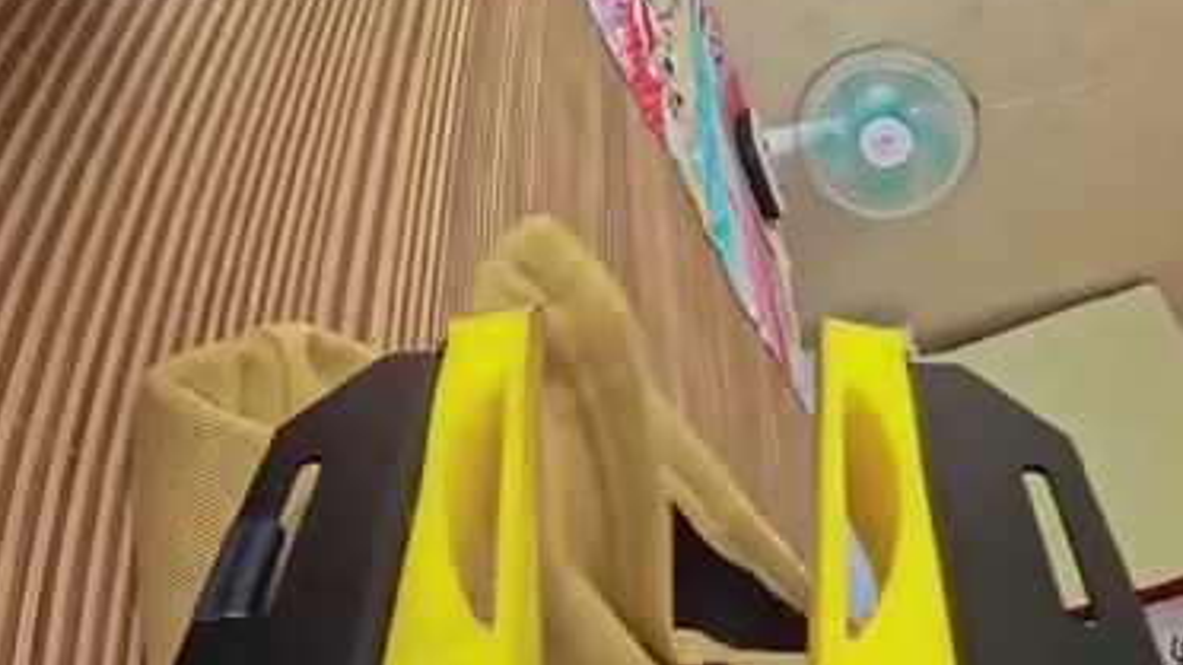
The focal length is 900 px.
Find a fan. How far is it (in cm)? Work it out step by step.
Location: (885, 138)
Edges: (815, 74), (948, 193)
Span in pixels = sqrt((948 - 815)^2 + (193 - 74)^2) = 178 px
Actual span ≈ 40.4 cm
Depth = focal length * actual span / span in pixels = 900 * 40.4 / 178 = 204.3 cm
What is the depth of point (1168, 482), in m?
2.72
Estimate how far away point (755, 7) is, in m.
2.04
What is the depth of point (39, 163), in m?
0.25
